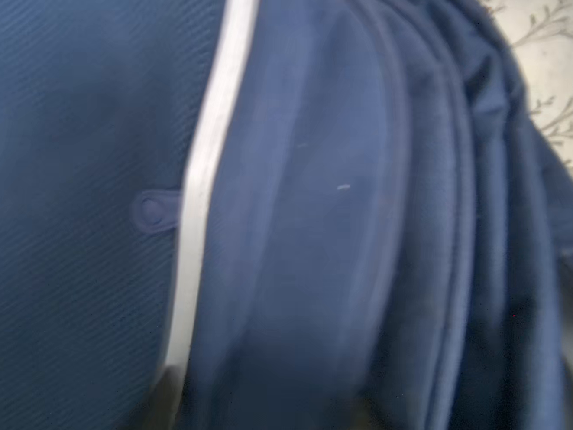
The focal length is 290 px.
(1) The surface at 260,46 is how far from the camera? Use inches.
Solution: around 3 in
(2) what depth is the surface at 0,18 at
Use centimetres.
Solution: around 10 cm
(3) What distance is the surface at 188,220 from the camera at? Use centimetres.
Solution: around 9 cm
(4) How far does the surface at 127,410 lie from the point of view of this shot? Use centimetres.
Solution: around 9 cm
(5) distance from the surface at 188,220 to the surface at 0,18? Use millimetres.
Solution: around 102 mm
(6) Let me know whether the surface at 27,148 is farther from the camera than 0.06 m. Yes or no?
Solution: yes
